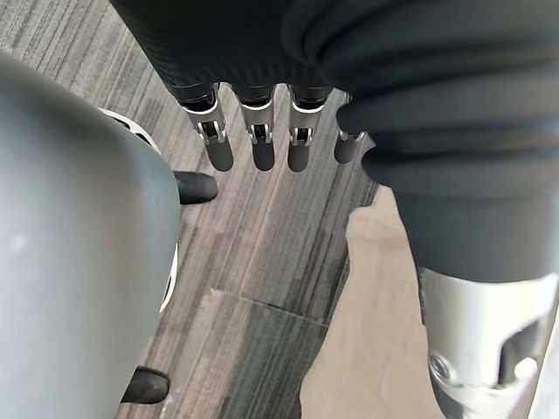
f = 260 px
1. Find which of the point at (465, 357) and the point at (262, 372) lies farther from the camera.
point at (262, 372)
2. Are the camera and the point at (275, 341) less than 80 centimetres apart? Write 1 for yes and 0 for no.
1
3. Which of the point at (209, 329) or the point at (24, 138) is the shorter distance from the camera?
point at (24, 138)
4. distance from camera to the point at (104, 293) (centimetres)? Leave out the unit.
15.8
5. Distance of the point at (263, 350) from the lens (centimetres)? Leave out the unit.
59.0
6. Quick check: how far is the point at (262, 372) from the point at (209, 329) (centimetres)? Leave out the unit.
15.6
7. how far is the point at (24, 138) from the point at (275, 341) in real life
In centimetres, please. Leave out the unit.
57.3
